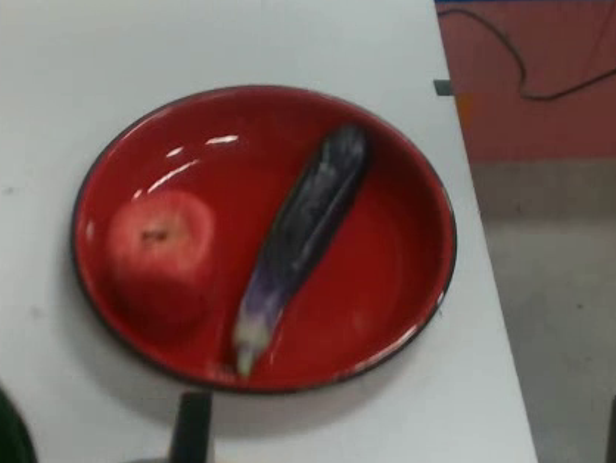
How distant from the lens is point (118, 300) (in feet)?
1.766

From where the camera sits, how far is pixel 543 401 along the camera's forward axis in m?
1.210

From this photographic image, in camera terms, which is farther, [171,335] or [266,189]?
[266,189]

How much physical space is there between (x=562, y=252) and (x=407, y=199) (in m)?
0.818

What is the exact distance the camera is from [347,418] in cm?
52.3

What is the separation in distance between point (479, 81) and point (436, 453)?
35.40 inches

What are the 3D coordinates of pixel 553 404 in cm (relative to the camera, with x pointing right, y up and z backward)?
(32.6, -23.2, -120.8)

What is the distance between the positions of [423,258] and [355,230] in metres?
0.053

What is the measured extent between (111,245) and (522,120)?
99.7 cm

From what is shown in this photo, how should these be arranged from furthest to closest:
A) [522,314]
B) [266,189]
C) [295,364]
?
[522,314], [266,189], [295,364]

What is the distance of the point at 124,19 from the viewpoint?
0.730 meters

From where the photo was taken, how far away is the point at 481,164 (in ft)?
4.818

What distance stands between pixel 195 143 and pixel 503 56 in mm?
756

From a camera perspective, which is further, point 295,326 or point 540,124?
point 540,124

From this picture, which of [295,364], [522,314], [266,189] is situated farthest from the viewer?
[522,314]

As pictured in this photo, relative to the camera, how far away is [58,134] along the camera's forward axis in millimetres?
651

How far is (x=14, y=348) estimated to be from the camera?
1.765 ft

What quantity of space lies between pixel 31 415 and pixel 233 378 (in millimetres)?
120

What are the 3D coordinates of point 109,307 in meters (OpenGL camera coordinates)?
(-0.120, -0.046, -0.533)

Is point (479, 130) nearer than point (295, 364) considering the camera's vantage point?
No

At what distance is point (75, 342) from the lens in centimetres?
54.3

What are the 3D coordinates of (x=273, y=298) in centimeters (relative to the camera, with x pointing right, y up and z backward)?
(-2.1, -4.1, -54.2)

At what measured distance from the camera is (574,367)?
124.4 centimetres
